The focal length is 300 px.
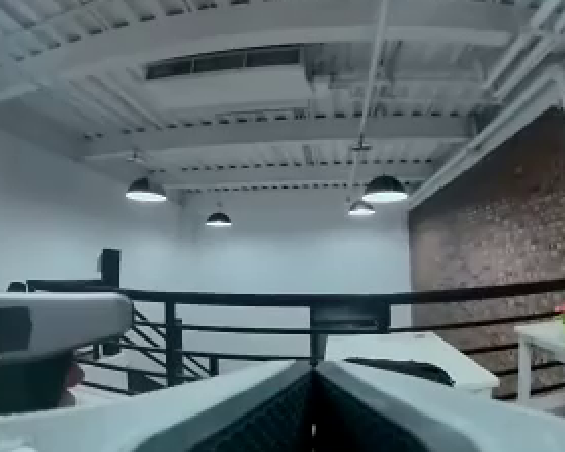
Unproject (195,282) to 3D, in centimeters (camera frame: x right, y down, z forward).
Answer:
(-180.9, 118.0, 628.5)

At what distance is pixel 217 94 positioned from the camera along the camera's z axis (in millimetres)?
2623

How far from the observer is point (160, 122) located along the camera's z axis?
3.91 meters

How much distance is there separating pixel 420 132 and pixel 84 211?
16.647 feet

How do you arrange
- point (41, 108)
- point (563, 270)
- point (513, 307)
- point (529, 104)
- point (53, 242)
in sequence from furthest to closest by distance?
point (53, 242), point (41, 108), point (513, 307), point (529, 104), point (563, 270)

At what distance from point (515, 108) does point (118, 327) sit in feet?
10.76

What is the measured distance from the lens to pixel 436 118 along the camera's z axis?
3.53 m

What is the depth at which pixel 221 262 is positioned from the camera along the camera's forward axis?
6.32 metres

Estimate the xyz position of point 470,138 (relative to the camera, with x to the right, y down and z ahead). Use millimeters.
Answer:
(2423, -1114, 3419)

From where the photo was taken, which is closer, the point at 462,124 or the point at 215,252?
the point at 462,124

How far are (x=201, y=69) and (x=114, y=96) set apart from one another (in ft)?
5.26

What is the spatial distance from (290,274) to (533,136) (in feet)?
15.49

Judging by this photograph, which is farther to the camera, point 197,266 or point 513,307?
point 197,266

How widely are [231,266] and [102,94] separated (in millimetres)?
4034

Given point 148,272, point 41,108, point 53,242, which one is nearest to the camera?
point 41,108

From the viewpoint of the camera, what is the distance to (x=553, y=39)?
1378 millimetres

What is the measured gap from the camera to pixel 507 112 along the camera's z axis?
2.38 meters

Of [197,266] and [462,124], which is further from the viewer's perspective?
[197,266]

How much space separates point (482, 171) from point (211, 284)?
527.6 cm

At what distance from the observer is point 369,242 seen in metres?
5.99

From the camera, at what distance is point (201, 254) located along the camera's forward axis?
20.922ft

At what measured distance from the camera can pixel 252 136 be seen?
12.573 feet

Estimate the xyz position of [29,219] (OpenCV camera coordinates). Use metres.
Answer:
(-3.321, -0.035, 3.467)
